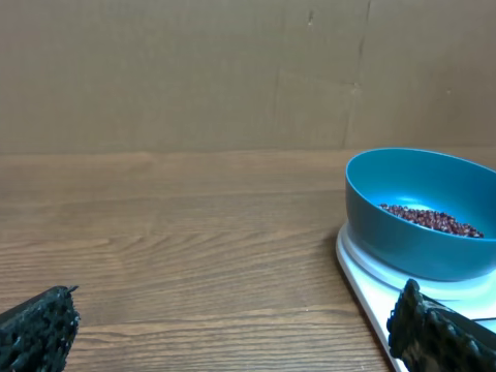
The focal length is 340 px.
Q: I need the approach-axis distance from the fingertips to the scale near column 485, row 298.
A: 15.3 centimeters
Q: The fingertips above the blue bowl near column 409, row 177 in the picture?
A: no
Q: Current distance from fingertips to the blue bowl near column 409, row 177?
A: 35.9 centimeters
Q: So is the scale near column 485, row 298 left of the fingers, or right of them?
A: right
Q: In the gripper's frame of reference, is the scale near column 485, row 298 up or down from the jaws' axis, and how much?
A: 14.8 centimeters down
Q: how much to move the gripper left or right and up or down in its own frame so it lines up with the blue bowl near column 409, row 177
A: 19.8 centimeters right, 8.9 centimeters down
